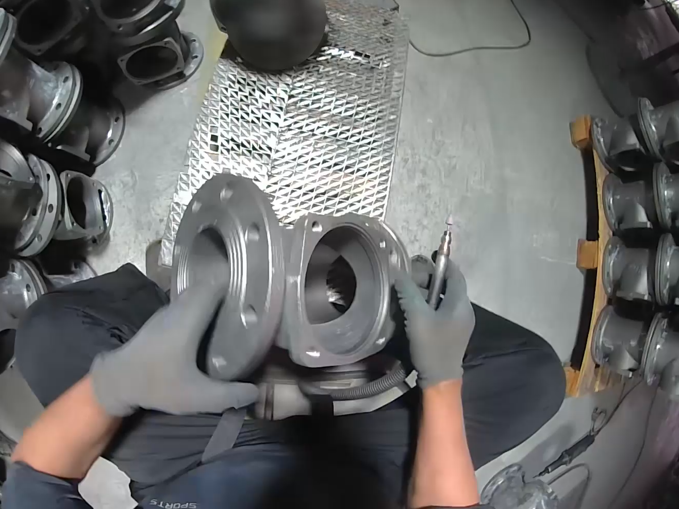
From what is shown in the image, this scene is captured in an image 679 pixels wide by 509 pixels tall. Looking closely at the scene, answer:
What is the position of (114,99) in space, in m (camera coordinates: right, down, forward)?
(-0.618, -0.443, 0.641)

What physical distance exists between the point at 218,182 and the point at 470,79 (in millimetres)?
970

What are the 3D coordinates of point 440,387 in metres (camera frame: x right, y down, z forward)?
(0.120, 0.152, 0.329)

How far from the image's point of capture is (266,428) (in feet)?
1.281

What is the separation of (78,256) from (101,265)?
0.377 feet

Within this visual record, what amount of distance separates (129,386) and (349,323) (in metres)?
0.262

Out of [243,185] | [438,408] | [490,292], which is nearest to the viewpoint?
[243,185]

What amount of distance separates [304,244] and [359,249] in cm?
12.3

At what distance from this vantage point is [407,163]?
0.807m

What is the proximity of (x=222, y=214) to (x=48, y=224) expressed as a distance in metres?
0.477

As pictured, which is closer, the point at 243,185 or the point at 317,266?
the point at 243,185

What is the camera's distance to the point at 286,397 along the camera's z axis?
0.770m

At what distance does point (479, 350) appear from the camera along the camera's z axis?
435mm

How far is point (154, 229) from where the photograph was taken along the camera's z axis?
70.4cm

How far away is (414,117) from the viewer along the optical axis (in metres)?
0.818

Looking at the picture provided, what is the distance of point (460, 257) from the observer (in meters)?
0.833

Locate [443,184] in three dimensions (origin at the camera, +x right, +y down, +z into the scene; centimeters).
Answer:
(29.1, -19.1, 83.0)

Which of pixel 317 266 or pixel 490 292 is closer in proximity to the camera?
pixel 317 266

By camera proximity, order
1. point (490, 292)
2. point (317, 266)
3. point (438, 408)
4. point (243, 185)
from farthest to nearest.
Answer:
point (490, 292)
point (317, 266)
point (438, 408)
point (243, 185)

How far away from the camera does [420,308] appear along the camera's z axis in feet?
1.164

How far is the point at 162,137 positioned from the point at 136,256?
327 mm

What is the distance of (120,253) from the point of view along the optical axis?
68.9 cm
